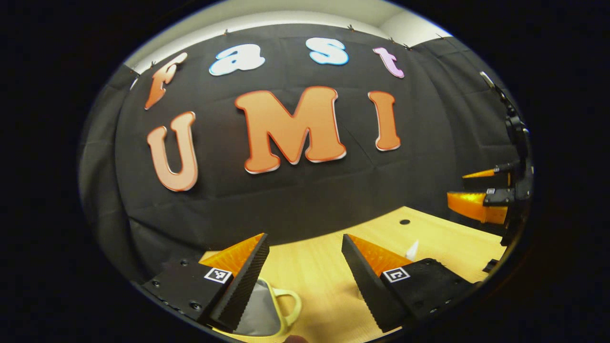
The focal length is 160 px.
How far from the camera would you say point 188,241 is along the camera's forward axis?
1.593 feet

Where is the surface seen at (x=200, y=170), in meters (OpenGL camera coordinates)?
(-0.368, 0.014, -0.455)

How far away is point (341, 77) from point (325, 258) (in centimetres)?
84.0

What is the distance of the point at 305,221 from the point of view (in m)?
0.596

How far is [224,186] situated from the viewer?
0.490m

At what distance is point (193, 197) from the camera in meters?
0.466

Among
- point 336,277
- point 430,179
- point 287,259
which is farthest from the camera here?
point 430,179

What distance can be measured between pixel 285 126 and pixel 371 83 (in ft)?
1.727

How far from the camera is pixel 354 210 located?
2.082 ft

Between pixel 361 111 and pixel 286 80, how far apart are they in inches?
13.55

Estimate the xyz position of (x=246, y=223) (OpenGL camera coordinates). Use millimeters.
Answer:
(-228, -224, -541)

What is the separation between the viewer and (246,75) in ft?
1.444

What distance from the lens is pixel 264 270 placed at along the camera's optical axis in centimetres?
44.6

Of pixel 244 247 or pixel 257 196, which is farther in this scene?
pixel 257 196

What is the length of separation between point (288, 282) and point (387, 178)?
0.650 meters

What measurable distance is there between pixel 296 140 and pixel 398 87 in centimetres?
76.5

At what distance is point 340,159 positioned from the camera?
1.889 ft

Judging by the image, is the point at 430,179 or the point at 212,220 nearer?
the point at 212,220

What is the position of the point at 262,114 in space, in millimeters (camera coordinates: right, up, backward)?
(-143, 230, -473)

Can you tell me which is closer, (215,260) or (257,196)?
(215,260)

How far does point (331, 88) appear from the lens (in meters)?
0.525

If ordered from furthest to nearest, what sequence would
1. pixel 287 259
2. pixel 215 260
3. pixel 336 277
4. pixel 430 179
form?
pixel 430 179
pixel 287 259
pixel 336 277
pixel 215 260

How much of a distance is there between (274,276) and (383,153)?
0.727m
